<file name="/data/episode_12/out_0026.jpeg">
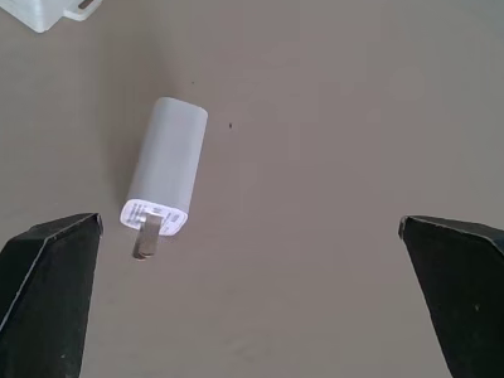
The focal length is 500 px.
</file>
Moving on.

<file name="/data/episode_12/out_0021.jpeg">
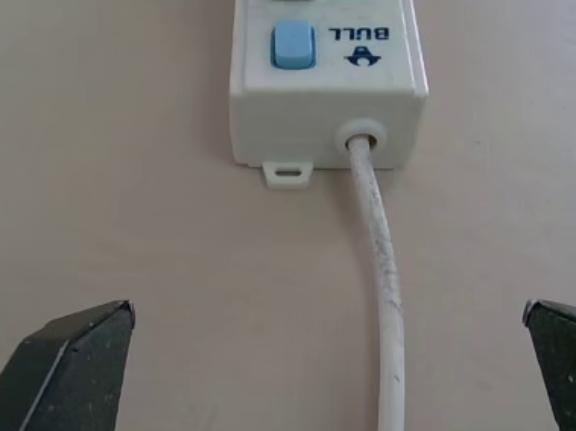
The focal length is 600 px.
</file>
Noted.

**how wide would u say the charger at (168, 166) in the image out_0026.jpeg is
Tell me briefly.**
24mm wide.

